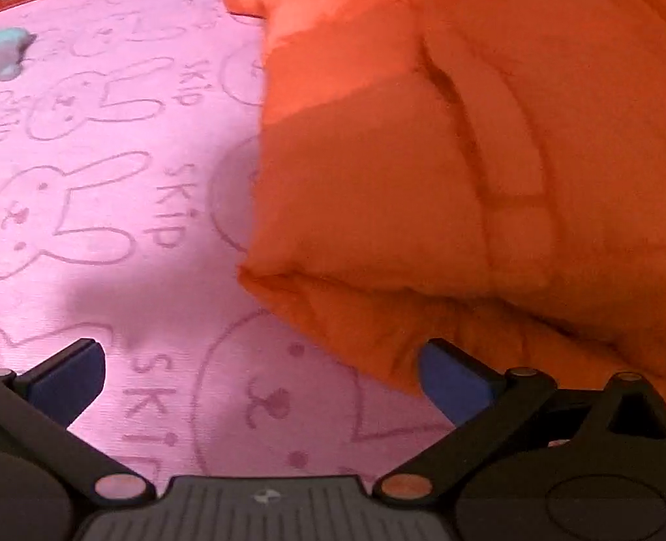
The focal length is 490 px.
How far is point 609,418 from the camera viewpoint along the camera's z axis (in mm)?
74

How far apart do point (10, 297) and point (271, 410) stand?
12.4 cm

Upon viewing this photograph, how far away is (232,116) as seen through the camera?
24.3 centimetres

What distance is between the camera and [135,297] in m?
0.181

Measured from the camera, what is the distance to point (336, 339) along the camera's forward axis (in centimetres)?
15.1

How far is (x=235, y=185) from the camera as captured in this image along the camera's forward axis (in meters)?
0.215

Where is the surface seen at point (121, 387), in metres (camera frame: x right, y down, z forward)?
(-0.075, 0.044, 0.160)

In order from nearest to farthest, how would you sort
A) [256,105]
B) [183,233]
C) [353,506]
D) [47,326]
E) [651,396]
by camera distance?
1. [353,506]
2. [651,396]
3. [47,326]
4. [183,233]
5. [256,105]

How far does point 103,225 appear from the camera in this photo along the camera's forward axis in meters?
0.201

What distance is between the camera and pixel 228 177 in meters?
0.218

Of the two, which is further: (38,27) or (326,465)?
(38,27)

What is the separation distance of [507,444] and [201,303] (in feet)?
0.437

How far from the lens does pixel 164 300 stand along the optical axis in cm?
18.1

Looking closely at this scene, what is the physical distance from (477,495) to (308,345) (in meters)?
0.116

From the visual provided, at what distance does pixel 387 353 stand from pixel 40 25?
42.4 cm

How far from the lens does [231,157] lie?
22.5cm

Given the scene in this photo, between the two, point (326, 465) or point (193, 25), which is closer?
point (326, 465)

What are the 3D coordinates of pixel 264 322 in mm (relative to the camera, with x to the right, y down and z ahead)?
(-25, 19, 177)

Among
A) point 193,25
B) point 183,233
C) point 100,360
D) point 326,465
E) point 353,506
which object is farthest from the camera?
point 193,25

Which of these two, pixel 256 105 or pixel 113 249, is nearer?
pixel 113 249

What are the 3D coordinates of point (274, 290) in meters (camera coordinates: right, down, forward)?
(-0.018, 0.006, 0.155)

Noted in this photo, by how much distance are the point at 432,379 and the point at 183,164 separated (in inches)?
6.26

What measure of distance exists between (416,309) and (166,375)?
0.090 metres
